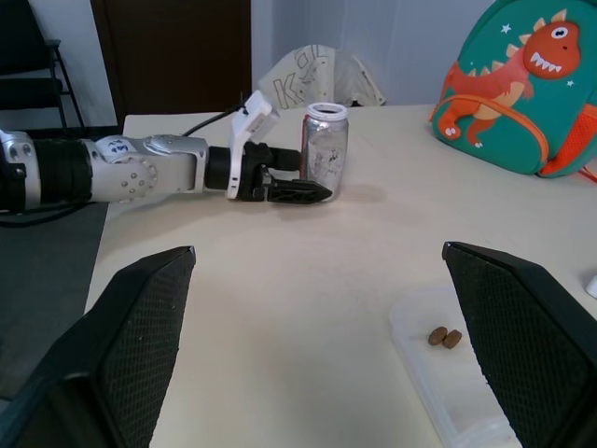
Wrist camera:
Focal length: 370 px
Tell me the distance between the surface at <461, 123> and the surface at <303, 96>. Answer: 37.3 inches
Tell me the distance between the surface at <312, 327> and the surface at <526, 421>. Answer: 8.8 inches
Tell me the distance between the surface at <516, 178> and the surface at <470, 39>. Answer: 9.6 inches
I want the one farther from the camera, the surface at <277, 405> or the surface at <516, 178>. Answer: The surface at <516, 178>
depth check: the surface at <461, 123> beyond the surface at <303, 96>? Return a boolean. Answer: False
